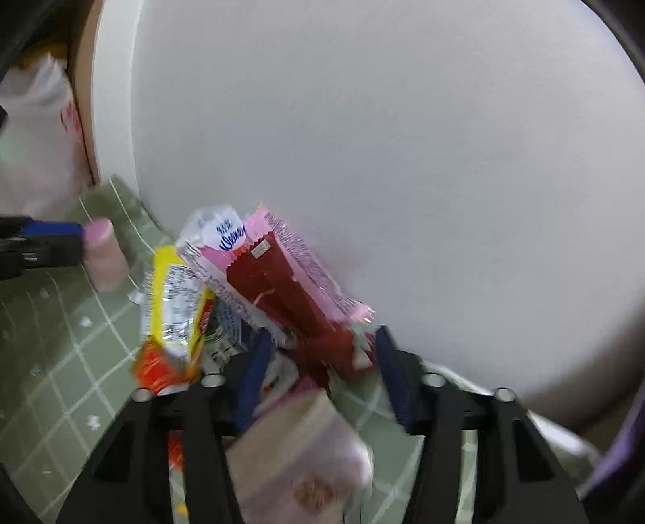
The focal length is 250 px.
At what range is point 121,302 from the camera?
0.666 feet

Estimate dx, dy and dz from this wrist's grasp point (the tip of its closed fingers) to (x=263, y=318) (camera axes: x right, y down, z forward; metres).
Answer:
(-0.037, -0.008, 0.016)

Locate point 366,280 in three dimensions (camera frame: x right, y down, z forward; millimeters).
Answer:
(28, 6, 160)

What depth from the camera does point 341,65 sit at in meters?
0.094

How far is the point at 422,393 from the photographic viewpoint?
7.1cm

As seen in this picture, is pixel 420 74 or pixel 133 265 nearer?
pixel 420 74

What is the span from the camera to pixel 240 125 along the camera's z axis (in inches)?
5.65

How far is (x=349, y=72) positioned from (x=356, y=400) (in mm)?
201

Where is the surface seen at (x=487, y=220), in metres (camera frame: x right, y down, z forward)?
(0.081, -0.025, 0.101)

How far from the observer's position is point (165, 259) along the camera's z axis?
0.147 metres

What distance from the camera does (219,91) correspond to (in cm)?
13.5

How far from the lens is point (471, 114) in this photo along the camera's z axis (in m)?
0.079

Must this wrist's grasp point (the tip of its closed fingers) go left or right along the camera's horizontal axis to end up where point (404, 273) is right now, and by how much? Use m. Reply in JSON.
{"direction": "right", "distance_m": 0.048}

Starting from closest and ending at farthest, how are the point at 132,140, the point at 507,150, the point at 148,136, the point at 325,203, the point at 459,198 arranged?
the point at 507,150
the point at 459,198
the point at 325,203
the point at 148,136
the point at 132,140

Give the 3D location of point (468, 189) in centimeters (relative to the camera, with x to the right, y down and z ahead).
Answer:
(6.9, -3.9, 9.9)

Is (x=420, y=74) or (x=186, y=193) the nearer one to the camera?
(x=420, y=74)

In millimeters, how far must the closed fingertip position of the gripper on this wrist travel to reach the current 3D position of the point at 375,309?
54

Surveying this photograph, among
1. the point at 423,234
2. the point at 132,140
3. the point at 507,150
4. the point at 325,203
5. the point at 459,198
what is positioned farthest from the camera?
the point at 132,140

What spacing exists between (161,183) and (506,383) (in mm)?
394

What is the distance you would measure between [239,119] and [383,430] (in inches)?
9.02

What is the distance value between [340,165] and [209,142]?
11.7 cm

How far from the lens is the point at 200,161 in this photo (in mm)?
181

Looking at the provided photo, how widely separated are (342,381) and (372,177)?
5.44 inches

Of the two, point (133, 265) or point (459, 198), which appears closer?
point (459, 198)

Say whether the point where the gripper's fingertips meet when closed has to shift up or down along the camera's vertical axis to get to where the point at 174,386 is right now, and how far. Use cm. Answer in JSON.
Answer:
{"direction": "down", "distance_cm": 3.4}

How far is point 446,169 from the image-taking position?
10.0 centimetres

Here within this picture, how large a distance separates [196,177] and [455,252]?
214mm
